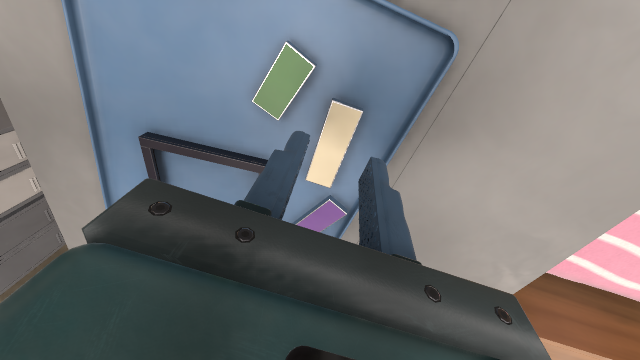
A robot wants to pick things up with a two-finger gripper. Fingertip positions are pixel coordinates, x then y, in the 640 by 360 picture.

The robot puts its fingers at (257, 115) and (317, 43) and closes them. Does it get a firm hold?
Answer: Yes

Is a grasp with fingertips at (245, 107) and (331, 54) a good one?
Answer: Yes

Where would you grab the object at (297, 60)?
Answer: [[256, 60], [309, 102]]

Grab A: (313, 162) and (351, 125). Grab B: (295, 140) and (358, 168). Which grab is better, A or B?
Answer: B

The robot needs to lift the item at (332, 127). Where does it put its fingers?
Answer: [[305, 136], [358, 153]]

